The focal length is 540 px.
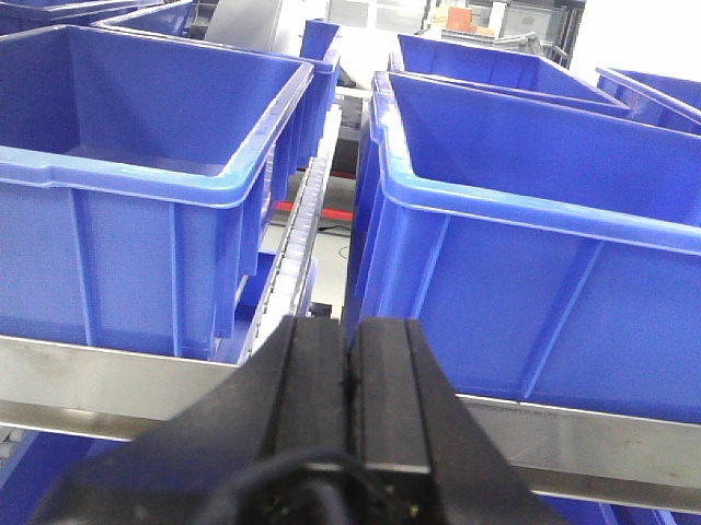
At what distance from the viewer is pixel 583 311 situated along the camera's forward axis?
37.0 centimetres

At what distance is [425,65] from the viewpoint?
1150 millimetres

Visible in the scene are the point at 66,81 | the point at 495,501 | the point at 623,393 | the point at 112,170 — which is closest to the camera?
the point at 495,501

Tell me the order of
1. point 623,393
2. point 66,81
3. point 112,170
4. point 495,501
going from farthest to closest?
1. point 66,81
2. point 623,393
3. point 112,170
4. point 495,501

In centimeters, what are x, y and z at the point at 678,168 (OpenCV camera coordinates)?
(41.5, -8.4, 66.1)

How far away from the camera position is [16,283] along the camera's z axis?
14.23 inches

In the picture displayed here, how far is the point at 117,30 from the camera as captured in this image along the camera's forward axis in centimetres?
72.4

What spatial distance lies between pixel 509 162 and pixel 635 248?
0.37m

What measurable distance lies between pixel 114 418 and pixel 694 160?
2.265 ft

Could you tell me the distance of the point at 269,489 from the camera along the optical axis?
65 mm

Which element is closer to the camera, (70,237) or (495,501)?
(495,501)

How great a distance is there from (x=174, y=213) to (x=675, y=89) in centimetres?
107.5

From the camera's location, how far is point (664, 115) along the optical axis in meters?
0.77

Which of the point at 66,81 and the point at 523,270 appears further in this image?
the point at 66,81

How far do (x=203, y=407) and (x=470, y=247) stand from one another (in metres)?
0.29

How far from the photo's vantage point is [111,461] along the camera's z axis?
6.4 cm

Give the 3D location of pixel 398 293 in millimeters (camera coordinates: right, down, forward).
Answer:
(42, 40, 376)

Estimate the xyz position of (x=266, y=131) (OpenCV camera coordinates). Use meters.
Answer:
(-0.056, -0.082, 0.417)

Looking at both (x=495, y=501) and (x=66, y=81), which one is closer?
(x=495, y=501)

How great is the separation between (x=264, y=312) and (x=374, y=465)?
0.44 m

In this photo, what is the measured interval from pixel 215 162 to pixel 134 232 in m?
0.46

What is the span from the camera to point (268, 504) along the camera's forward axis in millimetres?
64

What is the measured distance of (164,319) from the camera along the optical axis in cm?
38.9
